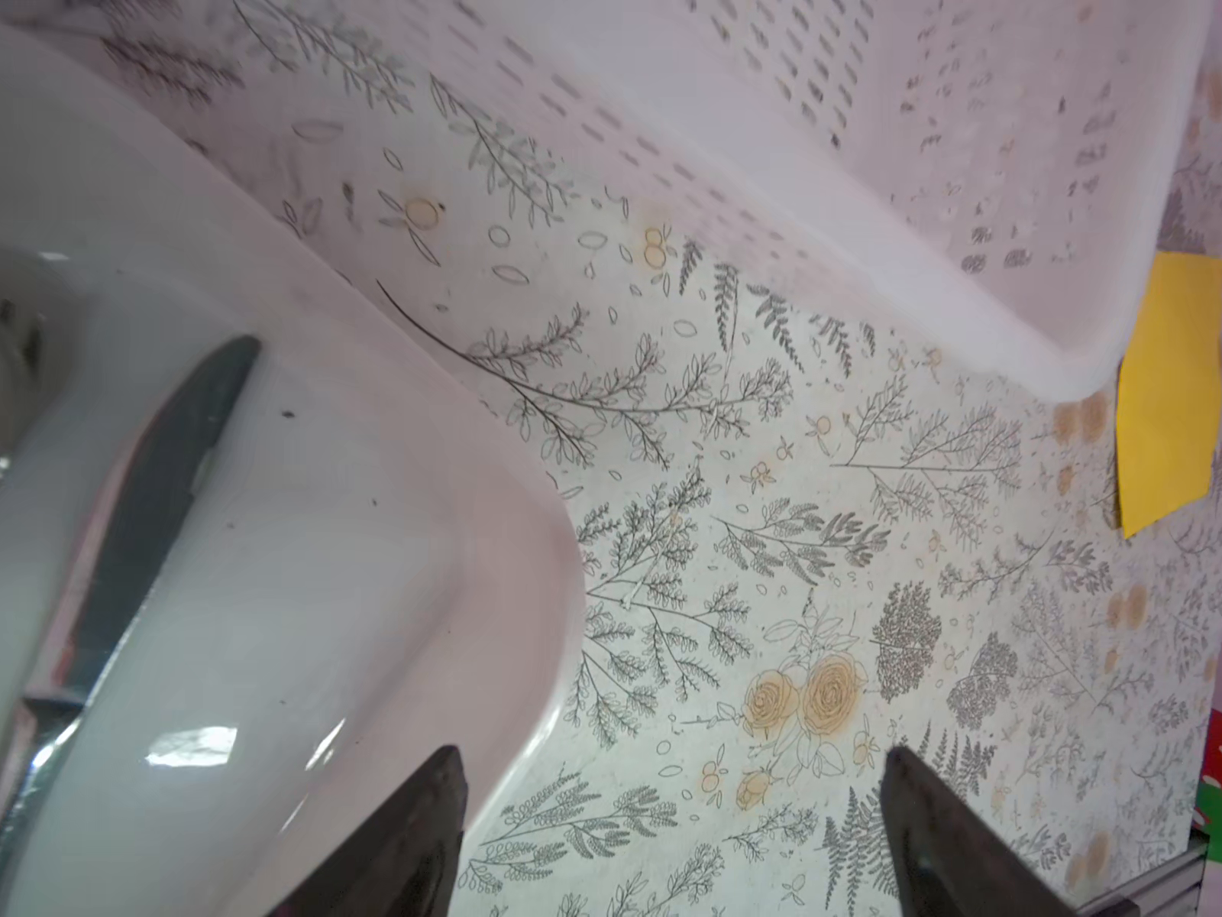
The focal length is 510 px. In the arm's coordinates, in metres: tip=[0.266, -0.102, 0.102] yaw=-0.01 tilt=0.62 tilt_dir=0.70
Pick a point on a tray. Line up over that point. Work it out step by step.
Tray: pixel (360, 556)
Where the gripper would land: (535, 615)
Error right in the picture ≈ -0.051 m
Error up in the picture ≈ 0.025 m
Picture right, in the arm's axes = (cos(yaw), sin(yaw)) = (cos(-0.01), sin(-0.01)) = (1.000, -0.010)
Picture up, in the arm's axes = (-sin(yaw), cos(yaw)) = (0.010, 1.000)
Move = error right × picture right + error up × picture up = -0.051 × (1.000, -0.010) + 0.025 × (0.010, 1.000) = (-0.051, 0.026) m
Goal = tip + move = (0.266, -0.102) + (-0.051, 0.026) = (0.215, -0.076) m
Distance to move = √((-0.051)² + 0.026²) = 0.057 m
Already lined up (within 0.02 m)? 0.057 ≥ 0.02, so no
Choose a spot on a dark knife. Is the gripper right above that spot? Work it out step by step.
Dark knife: pixel (154, 508)
Where the gripper would land: (535, 615)
Error right in the picture ≈ -0.095 m
Error up in the picture ≈ 0.042 m
Picture right, in the arm's axes = (cos(yaw), sin(yaw)) = (cos(-0.01), sin(-0.01)) = (1.000, -0.010)
Picture up, in the arm's axes = (-sin(yaw), cos(yaw)) = (0.010, 1.000)
Move = error right × picture right + error up × picture up = -0.095 × (1.000, -0.010) + 0.042 × (0.010, 1.000) = (-0.095, 0.043) m
Goal = tip + move = (0.266, -0.102) + (-0.095, 0.043) = (0.171, -0.059) m
Distance to move = √((-0.095)² + 0.043²) = 0.104 m
Lined up (within 0.02 m)? 0.104 ≥ 0.02, so no
